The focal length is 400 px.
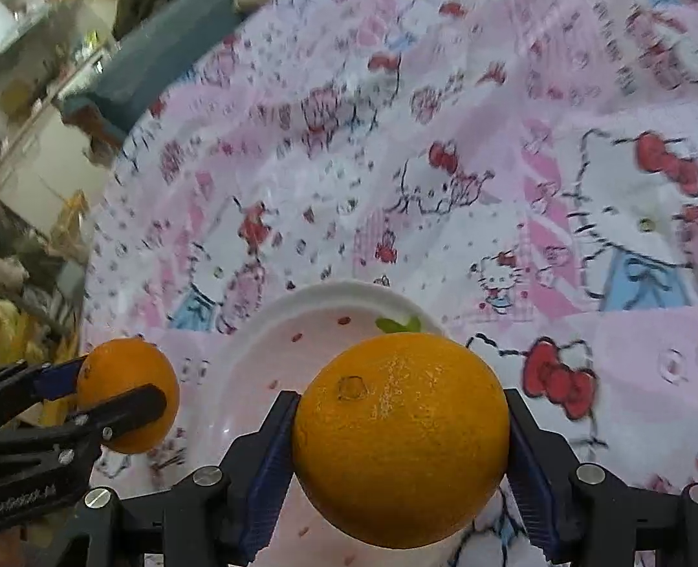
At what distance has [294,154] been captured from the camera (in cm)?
36.7

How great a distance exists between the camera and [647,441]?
0.127 meters

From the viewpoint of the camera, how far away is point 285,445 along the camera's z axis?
9.9 centimetres

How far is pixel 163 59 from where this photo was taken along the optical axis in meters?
0.468

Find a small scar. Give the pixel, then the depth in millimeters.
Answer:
(351, 388), 100 millimeters

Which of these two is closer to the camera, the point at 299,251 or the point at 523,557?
the point at 523,557

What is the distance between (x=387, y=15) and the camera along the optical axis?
39.6 centimetres

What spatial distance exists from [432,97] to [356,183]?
0.105m

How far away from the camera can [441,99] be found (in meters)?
0.304

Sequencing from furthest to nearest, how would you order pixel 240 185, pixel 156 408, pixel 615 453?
1. pixel 240 185
2. pixel 156 408
3. pixel 615 453

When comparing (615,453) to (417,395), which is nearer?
(417,395)

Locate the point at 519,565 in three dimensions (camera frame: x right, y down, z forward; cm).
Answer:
(7.3, 12.7, 13.4)

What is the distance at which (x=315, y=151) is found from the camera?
357 mm

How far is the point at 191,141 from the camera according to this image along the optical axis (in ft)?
1.454

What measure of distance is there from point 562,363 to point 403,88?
282 mm

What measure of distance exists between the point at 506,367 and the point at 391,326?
0.070 metres

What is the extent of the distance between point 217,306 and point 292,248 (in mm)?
79

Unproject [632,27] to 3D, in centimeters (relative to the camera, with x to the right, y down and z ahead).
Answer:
(21.6, -21.1, 20.8)
